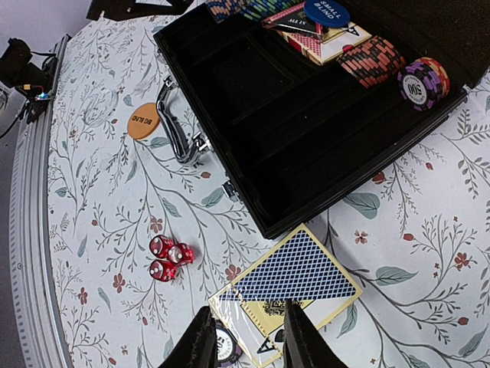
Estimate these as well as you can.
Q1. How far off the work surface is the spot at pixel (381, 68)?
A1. Around 4 cm.

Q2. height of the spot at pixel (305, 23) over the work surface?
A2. Around 3 cm.

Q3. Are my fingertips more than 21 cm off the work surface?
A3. No.

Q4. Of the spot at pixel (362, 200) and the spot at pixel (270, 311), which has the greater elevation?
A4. The spot at pixel (270, 311).

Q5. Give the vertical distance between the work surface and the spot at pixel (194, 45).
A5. Around 2 cm.

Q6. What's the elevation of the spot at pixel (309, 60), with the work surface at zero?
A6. Around 2 cm.

